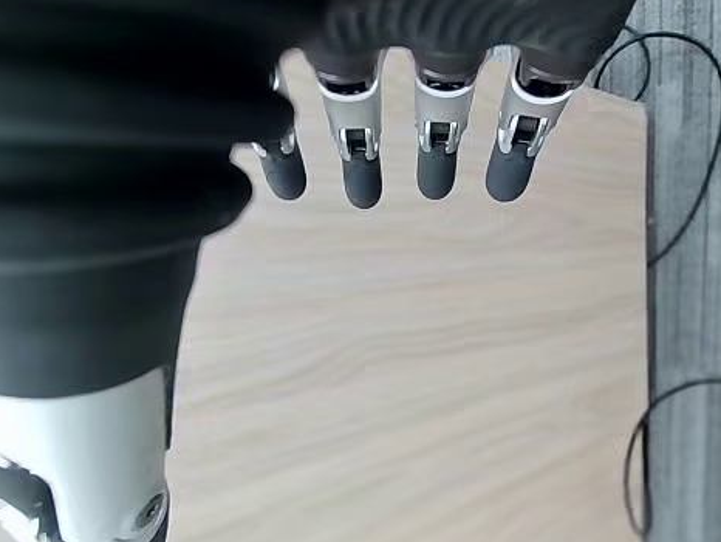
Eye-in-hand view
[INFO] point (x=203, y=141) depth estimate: 6 centimeters
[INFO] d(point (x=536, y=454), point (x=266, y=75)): 60 centimeters
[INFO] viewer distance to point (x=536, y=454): 57 centimeters
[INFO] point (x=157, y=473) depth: 8 centimeters
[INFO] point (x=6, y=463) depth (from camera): 6 centimeters
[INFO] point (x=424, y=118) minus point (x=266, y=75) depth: 10 centimeters
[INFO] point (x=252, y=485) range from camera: 36 centimeters
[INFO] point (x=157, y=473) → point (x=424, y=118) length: 13 centimeters
